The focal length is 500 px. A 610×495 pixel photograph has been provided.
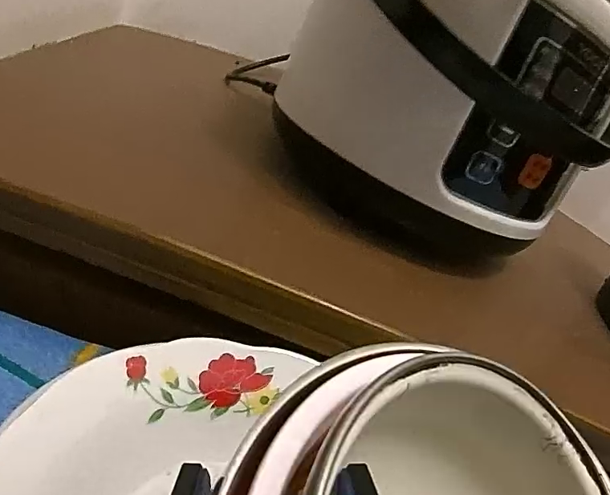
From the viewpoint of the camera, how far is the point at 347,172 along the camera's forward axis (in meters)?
0.274

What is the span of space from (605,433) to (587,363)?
0.203ft

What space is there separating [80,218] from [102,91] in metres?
0.167

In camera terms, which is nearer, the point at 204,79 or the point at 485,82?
the point at 485,82

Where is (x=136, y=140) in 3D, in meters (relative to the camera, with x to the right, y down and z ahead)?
(-0.099, -0.068, 0.284)

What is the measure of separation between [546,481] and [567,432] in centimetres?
1.5

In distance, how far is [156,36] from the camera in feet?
1.704

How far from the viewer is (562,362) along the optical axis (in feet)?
0.896

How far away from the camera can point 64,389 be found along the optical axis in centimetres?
14.3

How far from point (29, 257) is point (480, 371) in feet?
0.720

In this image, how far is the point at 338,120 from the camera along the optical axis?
0.875 ft

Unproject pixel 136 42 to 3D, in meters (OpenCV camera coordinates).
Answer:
(-0.171, -0.228, 0.476)

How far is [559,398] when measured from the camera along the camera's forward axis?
0.786 ft

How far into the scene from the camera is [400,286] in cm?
25.9

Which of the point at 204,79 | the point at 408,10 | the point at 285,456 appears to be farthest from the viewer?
the point at 204,79

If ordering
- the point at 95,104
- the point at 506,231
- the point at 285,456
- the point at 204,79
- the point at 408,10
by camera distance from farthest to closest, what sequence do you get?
the point at 204,79 → the point at 95,104 → the point at 506,231 → the point at 408,10 → the point at 285,456

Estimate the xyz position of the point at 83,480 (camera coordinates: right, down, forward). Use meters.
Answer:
(-0.072, 0.073, 0.135)

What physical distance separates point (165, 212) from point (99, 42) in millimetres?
318

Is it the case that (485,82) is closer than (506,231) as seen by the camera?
Yes

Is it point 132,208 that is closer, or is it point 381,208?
point 132,208

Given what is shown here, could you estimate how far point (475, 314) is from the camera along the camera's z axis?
0.269 metres

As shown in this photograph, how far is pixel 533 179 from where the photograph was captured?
10.28 inches

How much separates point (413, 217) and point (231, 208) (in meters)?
0.100
